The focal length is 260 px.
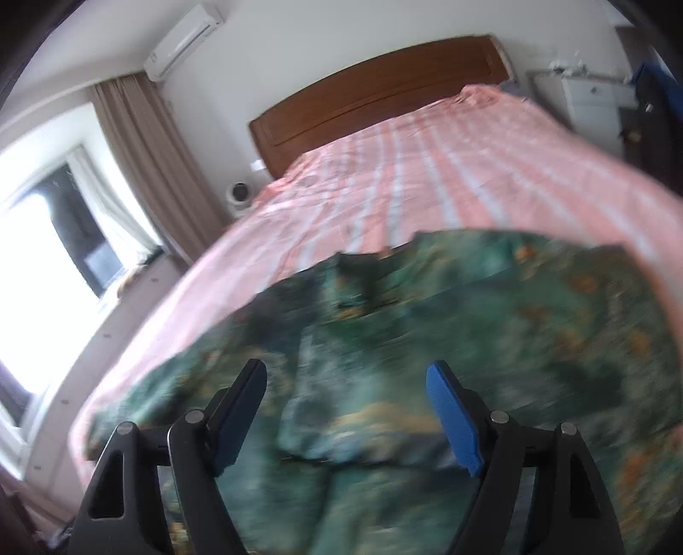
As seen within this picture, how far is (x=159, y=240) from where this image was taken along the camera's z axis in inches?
83.06

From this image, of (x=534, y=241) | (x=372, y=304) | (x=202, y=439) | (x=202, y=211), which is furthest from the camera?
(x=202, y=211)

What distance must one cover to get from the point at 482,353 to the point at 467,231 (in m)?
0.19

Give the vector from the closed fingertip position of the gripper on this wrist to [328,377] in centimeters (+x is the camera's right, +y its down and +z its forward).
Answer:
(-1.4, 4.3, 11.0)

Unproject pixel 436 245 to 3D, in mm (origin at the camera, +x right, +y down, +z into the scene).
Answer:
(118, -59, 315)

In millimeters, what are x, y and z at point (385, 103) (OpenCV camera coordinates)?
(292, -1277, 1429)

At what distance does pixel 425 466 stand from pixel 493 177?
604mm

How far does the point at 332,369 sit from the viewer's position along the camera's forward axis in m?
0.24

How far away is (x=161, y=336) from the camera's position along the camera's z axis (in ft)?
1.92

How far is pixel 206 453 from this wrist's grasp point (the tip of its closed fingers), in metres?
0.08

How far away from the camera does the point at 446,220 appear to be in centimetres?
43.0

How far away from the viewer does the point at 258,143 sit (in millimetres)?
1867

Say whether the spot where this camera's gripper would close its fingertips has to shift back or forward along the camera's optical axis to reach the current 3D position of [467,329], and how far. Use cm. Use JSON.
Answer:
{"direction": "forward", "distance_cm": 5.9}

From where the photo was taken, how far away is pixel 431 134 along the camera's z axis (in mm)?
1119

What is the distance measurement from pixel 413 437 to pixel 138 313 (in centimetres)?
237.5

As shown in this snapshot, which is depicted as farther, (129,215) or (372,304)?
(129,215)

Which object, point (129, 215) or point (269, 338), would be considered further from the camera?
point (129, 215)

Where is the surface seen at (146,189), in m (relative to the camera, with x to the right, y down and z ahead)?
(-1.823, -0.953, 1.802)

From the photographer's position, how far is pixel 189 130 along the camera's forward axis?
78.42 inches

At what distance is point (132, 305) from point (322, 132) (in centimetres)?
206.7

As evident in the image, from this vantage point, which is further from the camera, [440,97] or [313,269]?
[440,97]

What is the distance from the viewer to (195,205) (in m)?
2.27

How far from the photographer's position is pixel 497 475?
45 mm

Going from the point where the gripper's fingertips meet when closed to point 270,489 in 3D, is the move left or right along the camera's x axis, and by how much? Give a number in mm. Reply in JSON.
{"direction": "left", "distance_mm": 57}

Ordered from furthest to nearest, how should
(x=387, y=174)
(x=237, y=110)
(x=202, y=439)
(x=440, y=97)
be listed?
(x=237, y=110) > (x=440, y=97) > (x=387, y=174) > (x=202, y=439)

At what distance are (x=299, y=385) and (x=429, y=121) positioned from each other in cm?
151.7

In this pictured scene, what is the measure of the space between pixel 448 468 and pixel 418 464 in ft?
0.06
